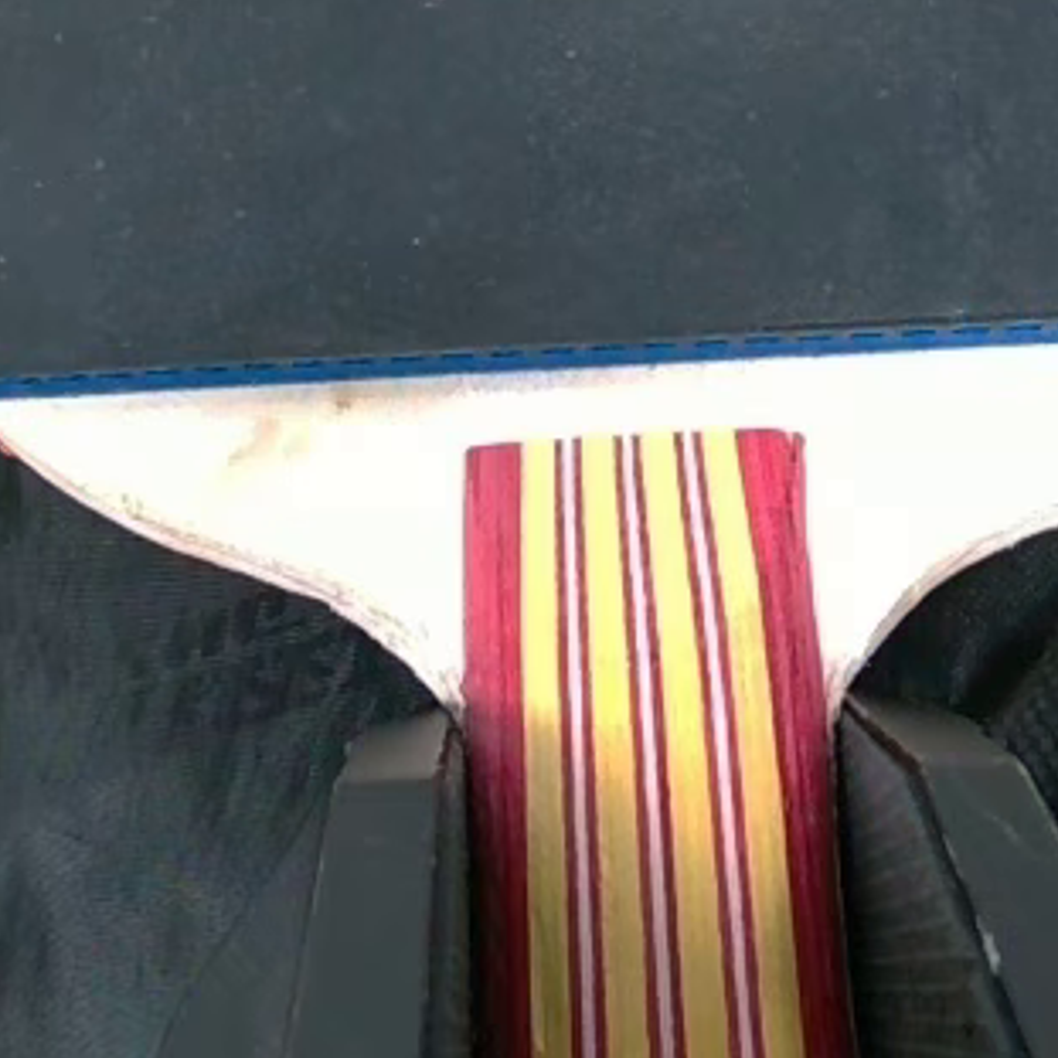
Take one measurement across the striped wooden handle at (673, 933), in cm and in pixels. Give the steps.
Physical size ≈ 2.2 cm
Edge pixels: (485, 942), (839, 926)
Size in pixels = √((839 − 485)² + (942 − 926)²) = 354 px
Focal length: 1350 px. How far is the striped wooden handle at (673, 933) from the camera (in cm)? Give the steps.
Distance from the camera = focal length × physical size ÷ size in pixels = 1350 × 2.2 ÷ 354 = 8.4 cm
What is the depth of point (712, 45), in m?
0.11
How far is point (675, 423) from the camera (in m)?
0.10
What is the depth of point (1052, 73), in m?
0.11
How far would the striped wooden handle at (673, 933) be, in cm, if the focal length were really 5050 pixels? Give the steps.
Distance from the camera = focal length × physical size ÷ size in pixels = 5050 × 2.2 ÷ 354 = 31.4 cm
